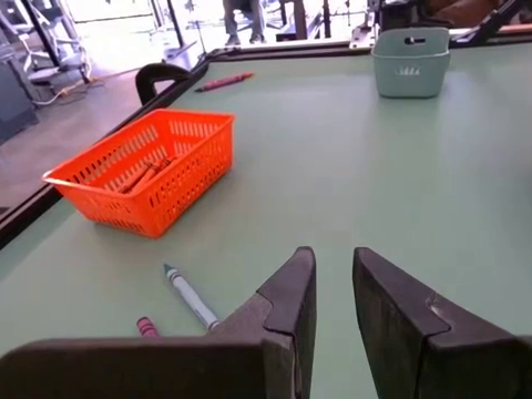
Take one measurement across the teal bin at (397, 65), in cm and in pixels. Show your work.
Physical size ~ 10.2 cm
Opposite edges: (374, 62), (448, 62)
Size in pixels = 448 - 374 = 74 px
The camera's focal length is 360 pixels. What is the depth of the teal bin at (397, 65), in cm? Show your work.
Distance = focal length * physical size / size in pixels = 360 * 10.2 / 74 = 49.6 cm
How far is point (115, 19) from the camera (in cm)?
369.0
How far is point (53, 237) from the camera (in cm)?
35.9
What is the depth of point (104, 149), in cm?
37.9
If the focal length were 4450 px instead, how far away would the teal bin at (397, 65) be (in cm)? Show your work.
Distance = focal length * physical size / size in pixels = 4450 * 10.2 / 74 = 613.4 cm
